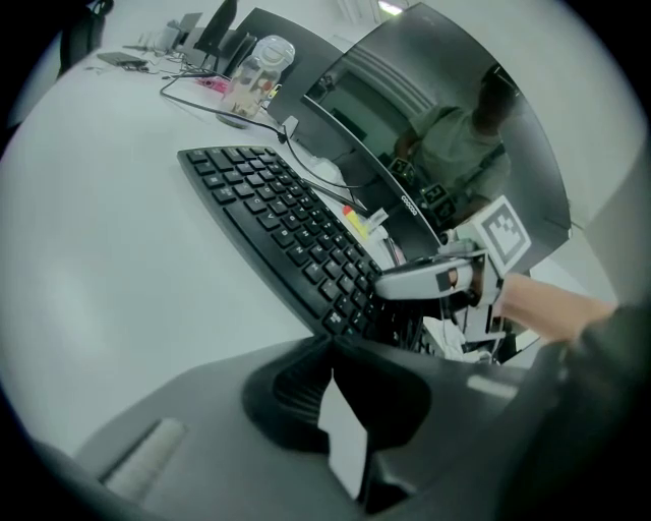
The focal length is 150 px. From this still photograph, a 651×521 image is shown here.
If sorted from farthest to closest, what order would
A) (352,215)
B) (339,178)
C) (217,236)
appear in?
(339,178)
(352,215)
(217,236)

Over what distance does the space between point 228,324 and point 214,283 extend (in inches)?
1.12

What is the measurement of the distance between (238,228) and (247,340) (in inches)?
3.12

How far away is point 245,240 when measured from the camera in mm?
105

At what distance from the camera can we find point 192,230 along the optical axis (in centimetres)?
9.1

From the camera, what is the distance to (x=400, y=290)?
13.7 cm

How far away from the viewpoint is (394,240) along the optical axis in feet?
1.341

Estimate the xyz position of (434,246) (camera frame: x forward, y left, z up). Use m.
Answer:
(0.294, -0.230, 0.030)

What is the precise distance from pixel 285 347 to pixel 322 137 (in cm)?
44.4

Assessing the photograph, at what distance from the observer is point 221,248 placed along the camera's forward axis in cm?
10.2

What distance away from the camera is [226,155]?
12.2 cm

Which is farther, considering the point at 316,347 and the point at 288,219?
the point at 288,219

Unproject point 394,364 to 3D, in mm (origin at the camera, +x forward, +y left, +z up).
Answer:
(58, -29, -47)

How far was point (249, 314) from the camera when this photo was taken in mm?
93

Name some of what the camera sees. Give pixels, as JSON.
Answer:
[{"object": "clear jar", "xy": [255, 72]}]

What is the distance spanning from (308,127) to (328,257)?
0.411 meters

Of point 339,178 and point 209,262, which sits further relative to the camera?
point 339,178

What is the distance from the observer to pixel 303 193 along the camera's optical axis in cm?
17.1
